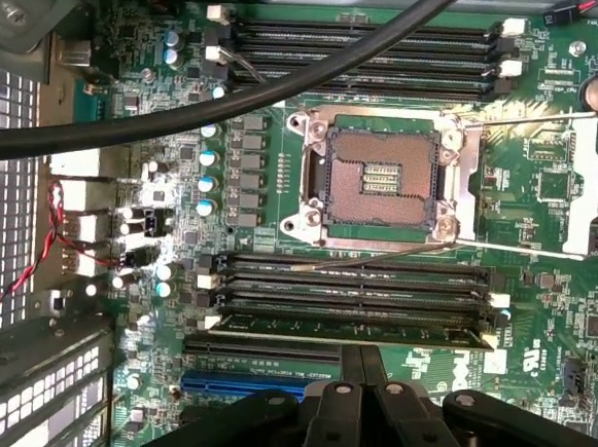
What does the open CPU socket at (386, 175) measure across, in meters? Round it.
0.09 meters
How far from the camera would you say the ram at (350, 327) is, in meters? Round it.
0.21 meters
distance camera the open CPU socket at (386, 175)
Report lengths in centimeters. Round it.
22 centimeters
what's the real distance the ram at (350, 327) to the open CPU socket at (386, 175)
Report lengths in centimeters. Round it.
8 centimeters
